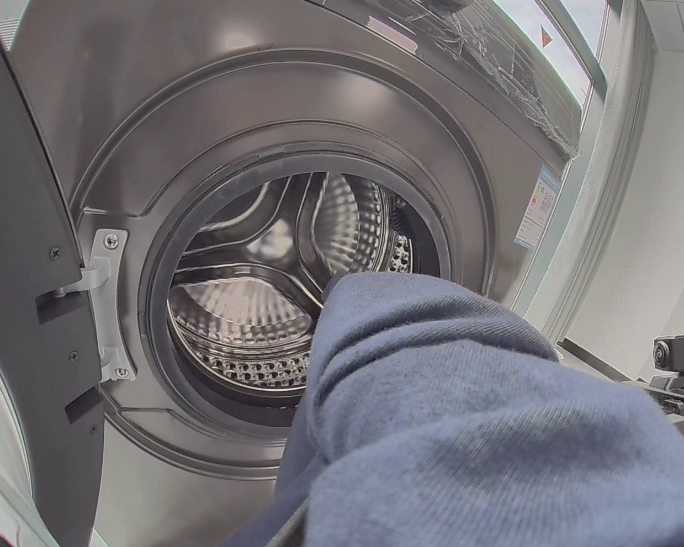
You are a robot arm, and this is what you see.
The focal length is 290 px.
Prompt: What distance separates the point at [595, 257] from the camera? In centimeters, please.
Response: Around 168.4 cm.

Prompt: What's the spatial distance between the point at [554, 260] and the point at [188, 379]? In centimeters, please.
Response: approx 204.5 cm

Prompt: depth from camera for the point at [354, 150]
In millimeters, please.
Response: Its depth is about 238 mm.

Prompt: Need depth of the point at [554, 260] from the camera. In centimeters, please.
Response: About 159.4 cm.

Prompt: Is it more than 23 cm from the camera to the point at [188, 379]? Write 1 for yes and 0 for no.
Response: 1

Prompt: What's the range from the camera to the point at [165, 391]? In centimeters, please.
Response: Around 23.9 cm.

